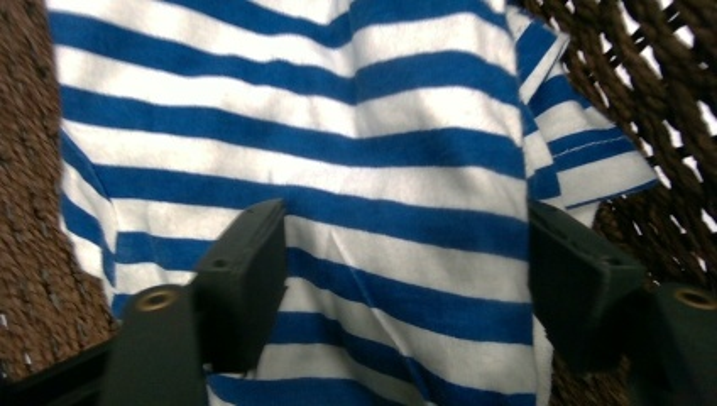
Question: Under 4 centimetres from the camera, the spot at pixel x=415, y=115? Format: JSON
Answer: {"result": false}

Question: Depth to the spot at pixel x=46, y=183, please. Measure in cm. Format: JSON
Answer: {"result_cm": 13.6}

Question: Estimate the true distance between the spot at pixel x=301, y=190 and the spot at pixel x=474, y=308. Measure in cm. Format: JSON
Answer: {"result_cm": 4.8}

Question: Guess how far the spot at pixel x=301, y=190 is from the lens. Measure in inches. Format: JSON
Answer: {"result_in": 3.6}

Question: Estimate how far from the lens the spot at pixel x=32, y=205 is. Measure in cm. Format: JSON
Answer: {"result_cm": 13.6}

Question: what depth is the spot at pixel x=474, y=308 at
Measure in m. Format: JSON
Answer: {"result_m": 0.076}

